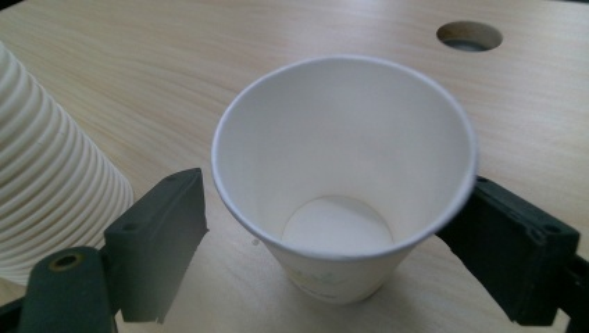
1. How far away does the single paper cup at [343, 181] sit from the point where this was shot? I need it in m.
0.150 m.
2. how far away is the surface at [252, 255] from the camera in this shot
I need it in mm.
148 mm.
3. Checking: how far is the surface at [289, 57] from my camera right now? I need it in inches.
10.0 in.
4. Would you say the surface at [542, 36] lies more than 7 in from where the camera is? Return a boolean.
True
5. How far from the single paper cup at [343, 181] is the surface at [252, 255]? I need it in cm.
5.8 cm.
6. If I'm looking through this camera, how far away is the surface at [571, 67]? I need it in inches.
8.3 in.
